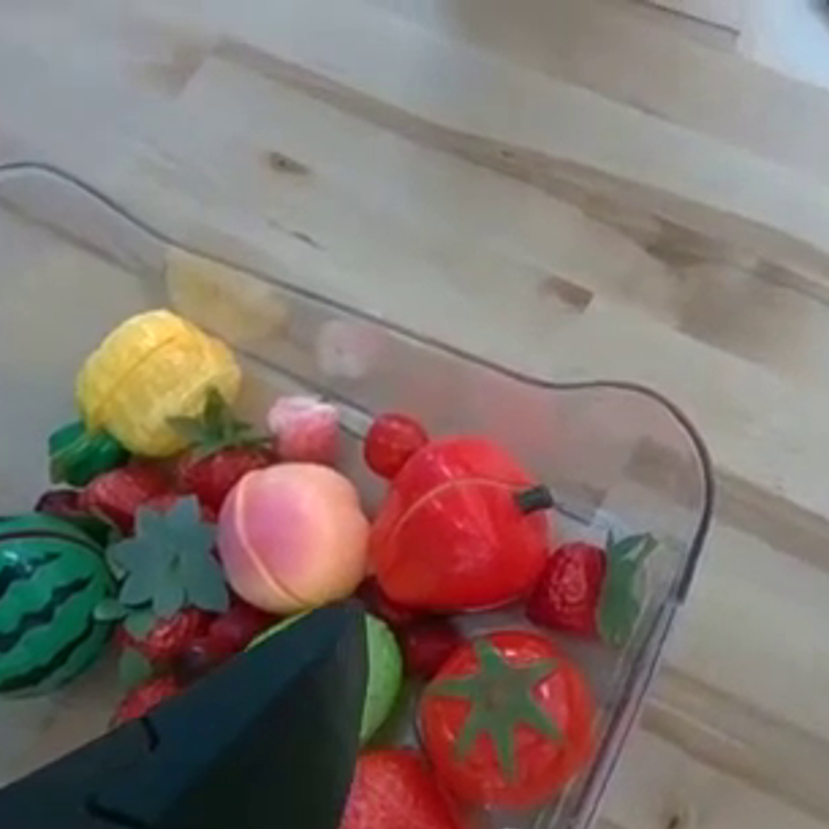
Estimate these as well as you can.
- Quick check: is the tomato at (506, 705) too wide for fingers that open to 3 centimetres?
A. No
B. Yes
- B
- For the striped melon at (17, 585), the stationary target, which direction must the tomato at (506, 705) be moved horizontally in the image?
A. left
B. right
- A
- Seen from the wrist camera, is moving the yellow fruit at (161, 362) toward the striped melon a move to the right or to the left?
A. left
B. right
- A
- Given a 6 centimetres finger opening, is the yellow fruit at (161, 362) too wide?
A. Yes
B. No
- B
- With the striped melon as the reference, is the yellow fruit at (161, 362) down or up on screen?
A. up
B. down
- A
